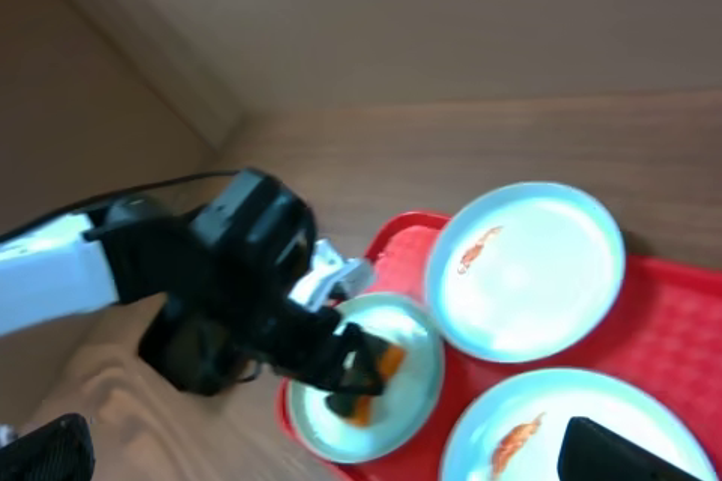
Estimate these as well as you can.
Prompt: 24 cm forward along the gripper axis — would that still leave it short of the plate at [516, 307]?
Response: yes

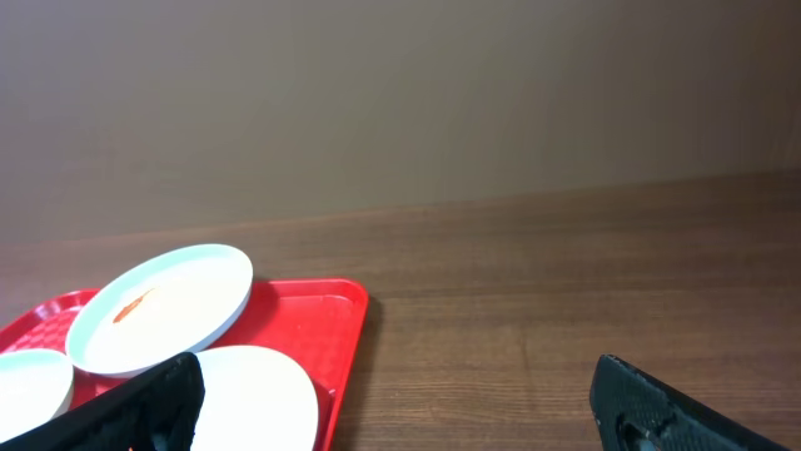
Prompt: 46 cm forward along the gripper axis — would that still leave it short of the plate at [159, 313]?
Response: no

